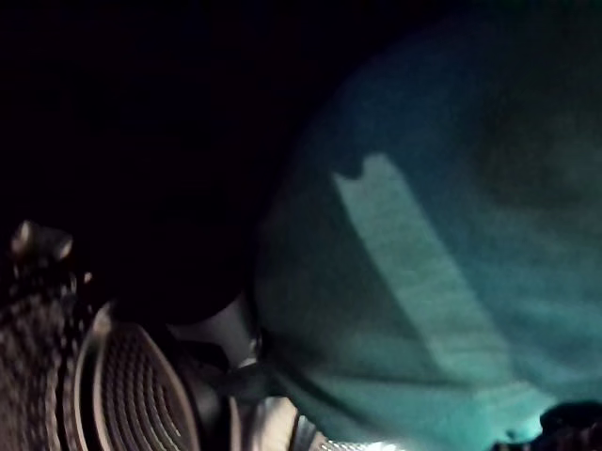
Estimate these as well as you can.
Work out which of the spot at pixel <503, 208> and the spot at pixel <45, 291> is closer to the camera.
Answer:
The spot at pixel <503, 208>.
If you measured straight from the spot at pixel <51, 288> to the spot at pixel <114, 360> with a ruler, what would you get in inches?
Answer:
About 0.8 in.
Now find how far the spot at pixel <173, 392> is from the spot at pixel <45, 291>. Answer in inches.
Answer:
About 1.4 in.
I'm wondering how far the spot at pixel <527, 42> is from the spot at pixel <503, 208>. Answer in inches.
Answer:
About 0.7 in.
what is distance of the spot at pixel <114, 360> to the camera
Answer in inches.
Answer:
About 2.4 in.
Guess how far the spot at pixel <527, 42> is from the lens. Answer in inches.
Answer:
About 1.1 in.
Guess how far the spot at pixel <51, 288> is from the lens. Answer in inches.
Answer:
About 2.4 in.
